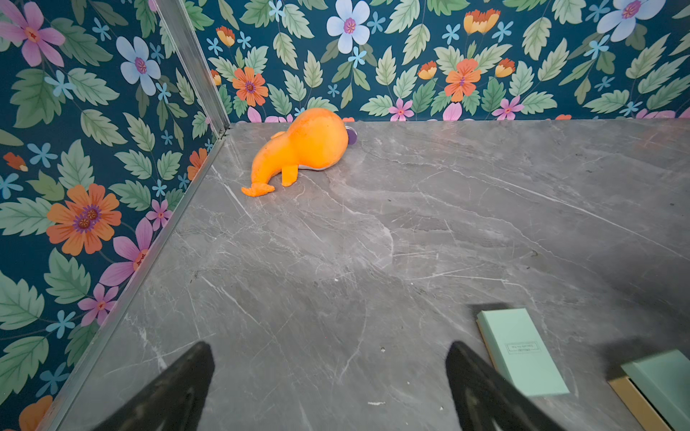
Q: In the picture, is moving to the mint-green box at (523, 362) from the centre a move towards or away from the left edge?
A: Away from.
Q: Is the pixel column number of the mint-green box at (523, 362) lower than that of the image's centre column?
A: No.
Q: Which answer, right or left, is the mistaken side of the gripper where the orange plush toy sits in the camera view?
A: Right.
